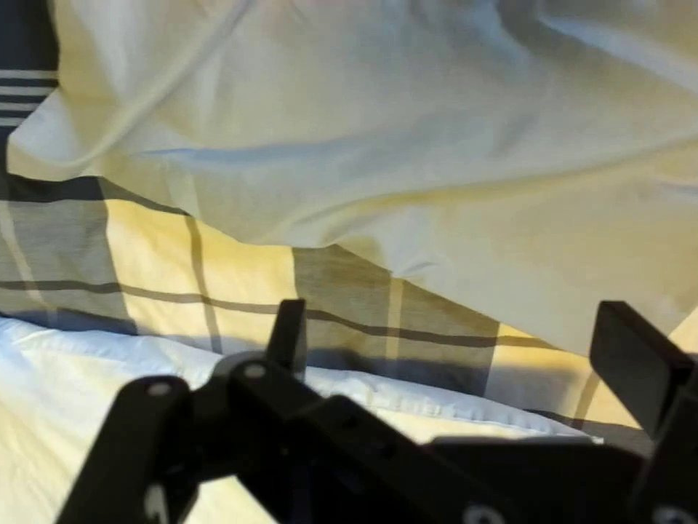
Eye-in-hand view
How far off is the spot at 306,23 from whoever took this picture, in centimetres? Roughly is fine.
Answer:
Around 31 cm.
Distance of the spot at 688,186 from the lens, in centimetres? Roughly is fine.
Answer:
The camera is 31 cm from the spot at 688,186.
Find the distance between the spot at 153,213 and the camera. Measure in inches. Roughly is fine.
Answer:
The depth is 16 in.
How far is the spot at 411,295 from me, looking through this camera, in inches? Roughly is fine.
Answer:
15 in or so.
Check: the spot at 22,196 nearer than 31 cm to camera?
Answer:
No
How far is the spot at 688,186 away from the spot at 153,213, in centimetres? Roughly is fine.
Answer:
roughly 36 cm
